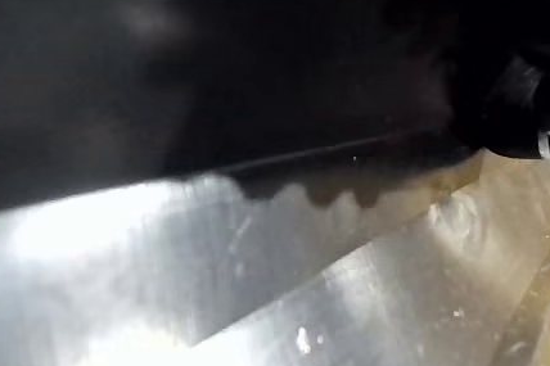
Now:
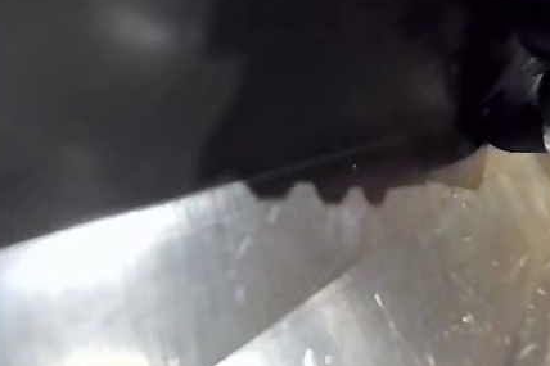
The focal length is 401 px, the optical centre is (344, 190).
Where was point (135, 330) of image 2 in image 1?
moved
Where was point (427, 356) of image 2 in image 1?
moved
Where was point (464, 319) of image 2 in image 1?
moved
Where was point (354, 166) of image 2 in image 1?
moved
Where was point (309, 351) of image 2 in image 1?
moved
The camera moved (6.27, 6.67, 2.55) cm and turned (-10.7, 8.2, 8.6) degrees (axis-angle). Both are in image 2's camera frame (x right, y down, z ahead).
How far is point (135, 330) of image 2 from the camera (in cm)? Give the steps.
In image 1: it moved, so can't triangulate
Depth by eye ≈ 7.6 cm
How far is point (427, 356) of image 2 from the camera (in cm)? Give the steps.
In image 1: it moved, so can't triangulate
Depth by eye ≈ 10.3 cm
